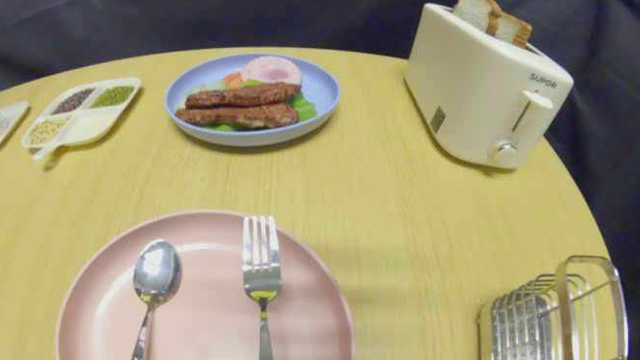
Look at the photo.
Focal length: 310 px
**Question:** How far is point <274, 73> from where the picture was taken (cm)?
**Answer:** 39.5 cm, roughly.

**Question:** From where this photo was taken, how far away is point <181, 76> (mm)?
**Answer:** Depth: 350 mm.

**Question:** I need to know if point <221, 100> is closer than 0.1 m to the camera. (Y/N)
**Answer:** N.

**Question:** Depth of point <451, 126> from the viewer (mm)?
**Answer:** 320 mm or so.

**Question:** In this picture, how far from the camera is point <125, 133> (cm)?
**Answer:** That's 31.7 cm.

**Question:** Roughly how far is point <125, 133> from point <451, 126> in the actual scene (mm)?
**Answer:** Best guess: 368 mm.

